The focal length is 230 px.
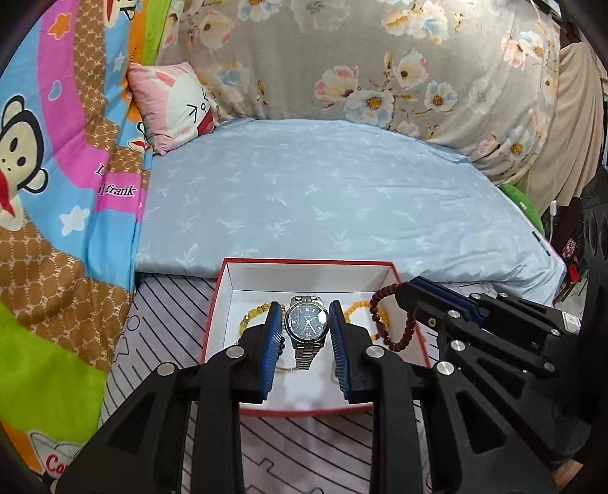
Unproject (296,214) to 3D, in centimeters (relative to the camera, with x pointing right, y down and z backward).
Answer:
(-1.4, -5.9, -42.4)

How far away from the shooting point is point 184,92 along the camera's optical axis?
1.967 feet

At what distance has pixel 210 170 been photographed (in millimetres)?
531

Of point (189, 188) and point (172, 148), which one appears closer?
point (189, 188)

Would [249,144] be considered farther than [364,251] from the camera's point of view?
Yes

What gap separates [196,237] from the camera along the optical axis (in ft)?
1.151

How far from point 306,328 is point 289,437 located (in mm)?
176

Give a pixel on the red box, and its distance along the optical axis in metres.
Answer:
(304, 262), 0.301 metres

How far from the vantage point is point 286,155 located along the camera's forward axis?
640 millimetres

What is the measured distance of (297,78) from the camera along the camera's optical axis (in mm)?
767

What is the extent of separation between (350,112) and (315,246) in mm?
819

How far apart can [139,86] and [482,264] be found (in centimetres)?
104.2

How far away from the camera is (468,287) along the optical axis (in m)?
0.367

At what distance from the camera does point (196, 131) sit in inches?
28.13

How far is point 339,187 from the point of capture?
0.525 m

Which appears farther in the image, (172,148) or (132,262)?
(172,148)

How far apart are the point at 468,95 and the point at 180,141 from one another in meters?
1.237

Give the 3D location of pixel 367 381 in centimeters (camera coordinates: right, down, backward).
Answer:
(2.1, 4.5, -6.6)
